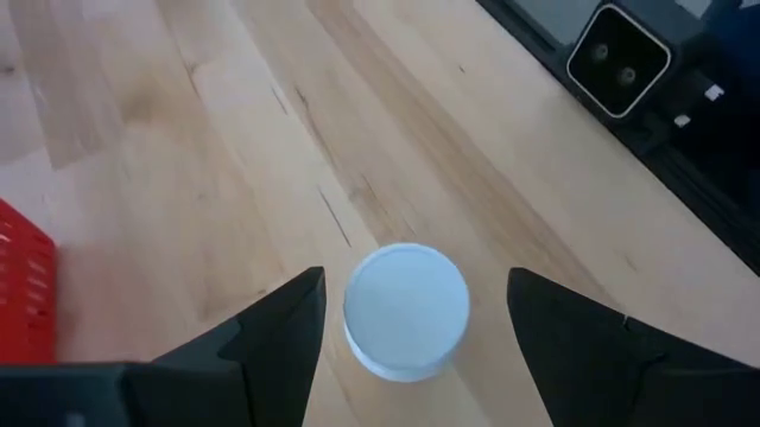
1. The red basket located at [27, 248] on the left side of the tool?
yep
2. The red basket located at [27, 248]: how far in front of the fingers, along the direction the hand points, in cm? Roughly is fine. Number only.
6
